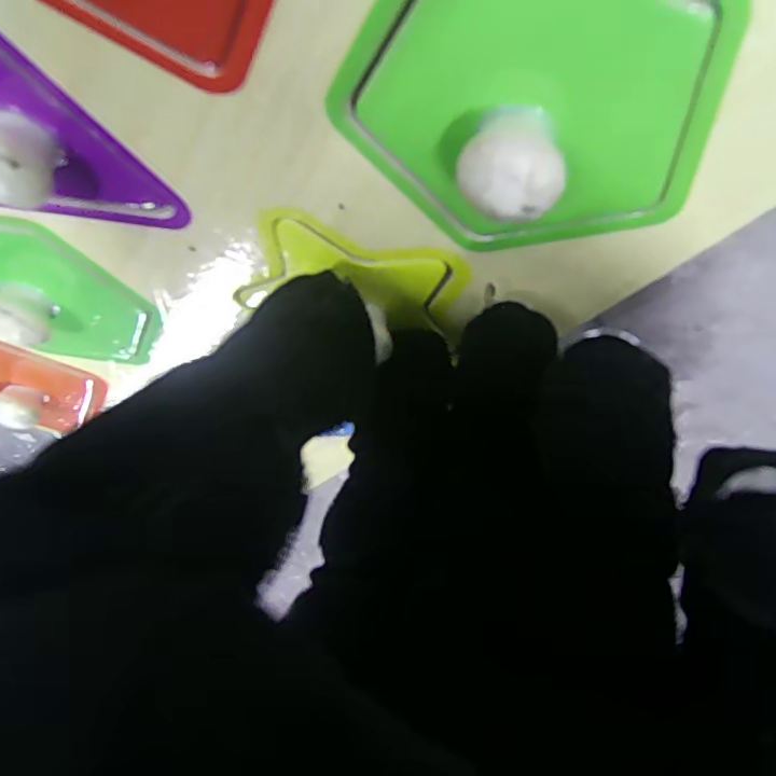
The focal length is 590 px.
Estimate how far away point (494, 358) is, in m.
0.107
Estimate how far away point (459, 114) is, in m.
0.077
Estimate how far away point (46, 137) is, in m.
0.090
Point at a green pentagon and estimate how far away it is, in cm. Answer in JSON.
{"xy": [608, 97], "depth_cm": 7.2}
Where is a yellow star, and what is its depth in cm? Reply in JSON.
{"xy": [399, 279], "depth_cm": 10.7}
